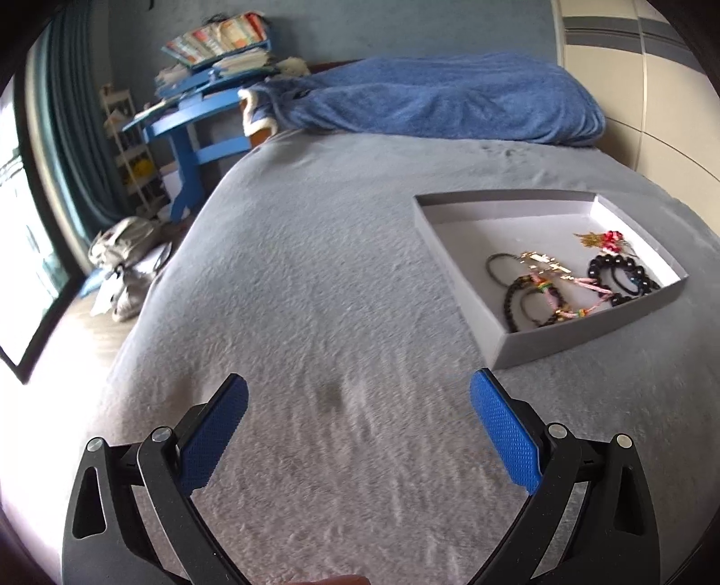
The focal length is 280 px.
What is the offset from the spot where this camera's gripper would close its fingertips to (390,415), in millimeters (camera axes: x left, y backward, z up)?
(-17, -11, -29)

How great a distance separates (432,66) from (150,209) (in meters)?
1.831

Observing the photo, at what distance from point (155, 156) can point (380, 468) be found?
85.64 inches

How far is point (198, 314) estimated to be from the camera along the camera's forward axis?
0.204 metres

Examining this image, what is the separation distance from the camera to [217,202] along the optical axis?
40.4 cm

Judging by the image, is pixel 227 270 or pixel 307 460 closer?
pixel 307 460

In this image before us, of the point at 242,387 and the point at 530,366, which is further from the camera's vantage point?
the point at 530,366

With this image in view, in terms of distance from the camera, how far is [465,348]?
0.554 ft

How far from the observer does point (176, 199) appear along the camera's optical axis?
130.0 centimetres

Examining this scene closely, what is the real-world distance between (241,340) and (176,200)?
1615 millimetres

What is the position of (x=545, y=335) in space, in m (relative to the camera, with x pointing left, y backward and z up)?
(-0.104, -0.130, -0.021)

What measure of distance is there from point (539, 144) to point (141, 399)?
3.663 ft

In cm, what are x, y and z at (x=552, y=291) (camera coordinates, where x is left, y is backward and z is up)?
(-15.6, -18.6, 0.5)

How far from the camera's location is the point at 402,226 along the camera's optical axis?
0.956 feet

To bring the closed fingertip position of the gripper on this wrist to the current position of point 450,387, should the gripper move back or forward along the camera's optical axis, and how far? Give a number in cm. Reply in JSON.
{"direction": "forward", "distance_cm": 1.9}

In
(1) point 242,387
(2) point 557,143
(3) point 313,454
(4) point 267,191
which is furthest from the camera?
(2) point 557,143

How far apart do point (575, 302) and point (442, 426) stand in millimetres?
158

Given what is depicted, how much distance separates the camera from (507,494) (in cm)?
9.6

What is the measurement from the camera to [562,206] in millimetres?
277

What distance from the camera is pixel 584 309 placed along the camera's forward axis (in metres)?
0.173

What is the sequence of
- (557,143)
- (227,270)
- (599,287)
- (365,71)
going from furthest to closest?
(365,71)
(557,143)
(227,270)
(599,287)

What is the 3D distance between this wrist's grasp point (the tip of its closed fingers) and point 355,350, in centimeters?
4.7

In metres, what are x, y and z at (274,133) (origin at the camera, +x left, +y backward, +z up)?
(0.281, -0.766, 0.540)

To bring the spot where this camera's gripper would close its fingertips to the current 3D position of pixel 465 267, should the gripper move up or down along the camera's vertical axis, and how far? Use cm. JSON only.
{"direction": "up", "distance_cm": 6.1}

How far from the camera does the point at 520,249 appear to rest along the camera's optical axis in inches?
9.41

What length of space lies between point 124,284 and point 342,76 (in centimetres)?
121.3

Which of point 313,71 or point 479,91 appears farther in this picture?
point 313,71
